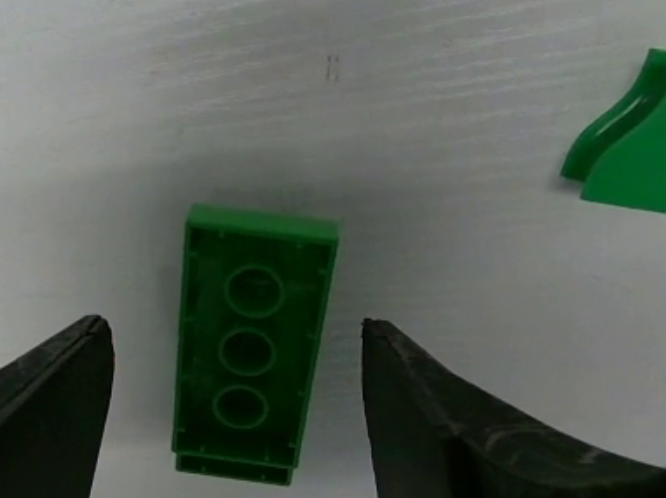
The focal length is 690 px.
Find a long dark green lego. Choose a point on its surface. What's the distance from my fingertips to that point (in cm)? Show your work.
Where the fingertips would meet: pixel (234, 334), depth ≈ 14.9 cm
Long dark green lego: pixel (258, 269), depth ≈ 14.3 cm
Forward = object depth - fingertip depth = 14.3 - 14.9 = -0.6 cm
Right of the fingertips ≈ 0.5 cm
Down from the fingertips ≈ -1.4 cm
Distance = sqrt(forward^2 + right^2 + down^2) = sqrt((-0.6)^2 + 0.5^2 + (-1.4)^2) = 1.6 cm
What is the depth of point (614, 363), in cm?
18.5
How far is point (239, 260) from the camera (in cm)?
14.5
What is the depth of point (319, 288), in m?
0.146
